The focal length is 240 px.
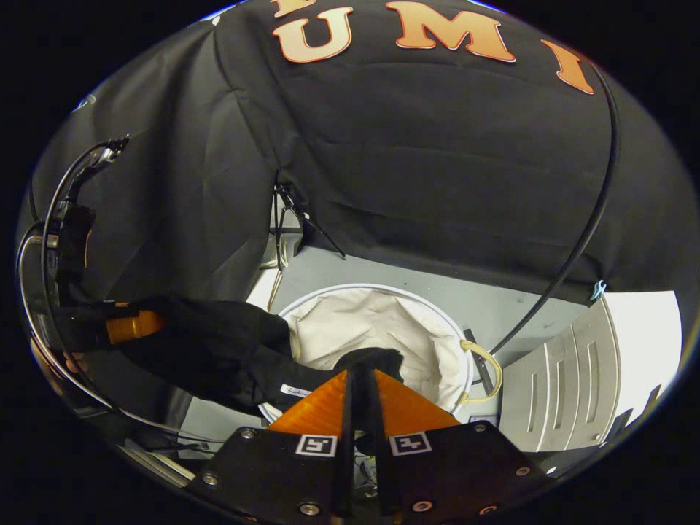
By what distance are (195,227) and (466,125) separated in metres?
1.10

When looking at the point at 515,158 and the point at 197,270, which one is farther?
the point at 197,270

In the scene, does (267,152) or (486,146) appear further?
(267,152)

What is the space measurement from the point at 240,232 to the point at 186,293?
0.40m

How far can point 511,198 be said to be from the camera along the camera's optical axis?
25.17 inches

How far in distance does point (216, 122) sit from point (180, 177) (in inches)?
11.23

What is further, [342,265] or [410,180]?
[342,265]

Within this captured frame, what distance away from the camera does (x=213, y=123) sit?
0.59 metres

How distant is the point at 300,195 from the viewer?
921 millimetres

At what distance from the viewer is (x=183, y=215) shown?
761 millimetres

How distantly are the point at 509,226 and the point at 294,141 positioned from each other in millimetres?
918

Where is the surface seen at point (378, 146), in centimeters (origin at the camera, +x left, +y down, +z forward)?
(-9.8, -45.9, 71.3)

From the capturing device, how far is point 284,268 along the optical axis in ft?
3.52

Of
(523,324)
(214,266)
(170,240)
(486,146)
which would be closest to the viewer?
(523,324)

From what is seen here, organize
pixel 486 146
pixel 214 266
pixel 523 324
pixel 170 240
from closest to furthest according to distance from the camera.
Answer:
pixel 523 324 → pixel 486 146 → pixel 170 240 → pixel 214 266

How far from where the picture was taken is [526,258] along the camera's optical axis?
760 millimetres

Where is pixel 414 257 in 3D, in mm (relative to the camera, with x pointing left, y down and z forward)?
(-279, -24, 979)

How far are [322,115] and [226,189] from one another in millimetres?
482

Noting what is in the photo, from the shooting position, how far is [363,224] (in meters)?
0.96

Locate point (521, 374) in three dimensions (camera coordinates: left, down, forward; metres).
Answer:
(-0.553, 0.405, 0.511)

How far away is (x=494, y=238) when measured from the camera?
768 millimetres

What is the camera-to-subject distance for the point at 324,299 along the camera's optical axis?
1.621 ft

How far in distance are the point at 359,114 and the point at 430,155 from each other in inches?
11.58
